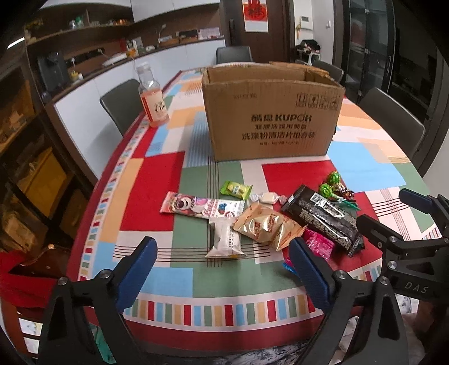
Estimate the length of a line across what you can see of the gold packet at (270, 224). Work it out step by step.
Actual span ~ 4.2 cm
Endpoints: (261, 243), (277, 212)
Span in the image = sqrt((277 - 261)**2 + (243 - 212)**2) = 35 px
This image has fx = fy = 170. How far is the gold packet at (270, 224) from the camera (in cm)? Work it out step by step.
Distance from the camera = focal length * actual span / span in the image = 170 * 4.2 / 35 = 20.4 cm
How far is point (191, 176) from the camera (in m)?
0.305
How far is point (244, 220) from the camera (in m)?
0.207
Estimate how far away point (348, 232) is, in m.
0.175
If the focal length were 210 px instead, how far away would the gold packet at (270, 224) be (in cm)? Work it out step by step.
Distance from the camera = focal length * actual span / span in the image = 210 * 4.2 / 35 = 25.2 cm
